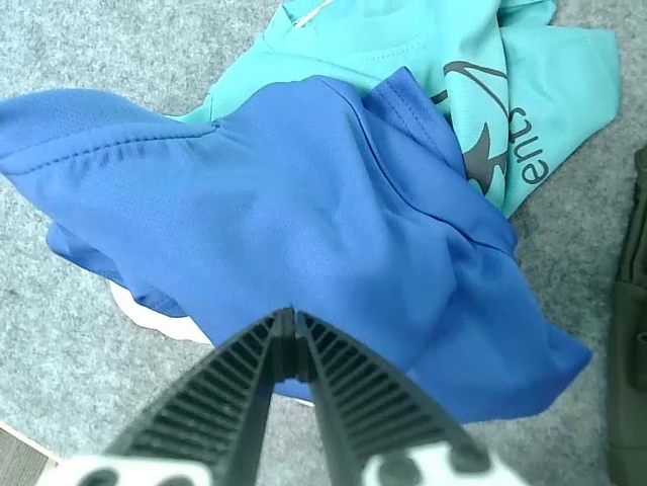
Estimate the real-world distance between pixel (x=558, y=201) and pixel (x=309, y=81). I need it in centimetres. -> 15.0 centimetres
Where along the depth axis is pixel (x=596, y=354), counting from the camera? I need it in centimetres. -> 24.2 centimetres
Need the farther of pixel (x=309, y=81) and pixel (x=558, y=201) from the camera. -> Pixel (x=558, y=201)
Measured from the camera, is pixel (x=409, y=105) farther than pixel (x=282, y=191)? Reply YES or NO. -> YES
